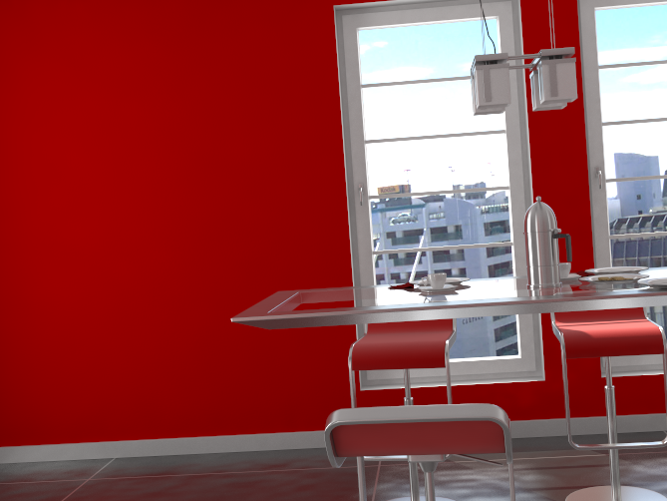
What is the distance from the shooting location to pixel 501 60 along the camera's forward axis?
2684 mm

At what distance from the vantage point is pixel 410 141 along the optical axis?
192 inches

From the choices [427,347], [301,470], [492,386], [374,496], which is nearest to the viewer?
[427,347]

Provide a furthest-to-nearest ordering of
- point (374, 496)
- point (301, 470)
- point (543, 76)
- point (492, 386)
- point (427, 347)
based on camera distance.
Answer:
1. point (492, 386)
2. point (301, 470)
3. point (374, 496)
4. point (427, 347)
5. point (543, 76)

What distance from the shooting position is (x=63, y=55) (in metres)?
4.94

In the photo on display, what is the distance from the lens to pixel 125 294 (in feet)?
16.3

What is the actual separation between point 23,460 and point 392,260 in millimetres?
2356

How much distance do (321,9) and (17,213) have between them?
6.70 ft

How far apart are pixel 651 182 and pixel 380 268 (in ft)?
5.11

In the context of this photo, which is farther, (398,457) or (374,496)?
(374,496)

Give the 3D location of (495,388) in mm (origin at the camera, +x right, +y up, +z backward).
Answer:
(875, -747, -4782)

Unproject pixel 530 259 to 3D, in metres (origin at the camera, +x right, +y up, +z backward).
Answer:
(0.62, -0.03, -2.78)

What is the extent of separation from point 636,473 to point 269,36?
290 cm

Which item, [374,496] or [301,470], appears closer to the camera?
[374,496]

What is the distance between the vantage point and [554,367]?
187 inches

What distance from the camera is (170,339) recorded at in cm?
496

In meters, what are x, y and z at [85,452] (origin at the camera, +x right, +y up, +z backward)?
(-1.38, -1.13, -5.02)

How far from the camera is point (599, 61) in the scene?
187 inches

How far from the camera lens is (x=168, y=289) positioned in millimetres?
4943

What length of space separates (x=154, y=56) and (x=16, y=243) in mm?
1302

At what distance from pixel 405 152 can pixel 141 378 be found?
1.94 m

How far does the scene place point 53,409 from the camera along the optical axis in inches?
199

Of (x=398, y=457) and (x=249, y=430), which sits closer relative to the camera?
(x=398, y=457)
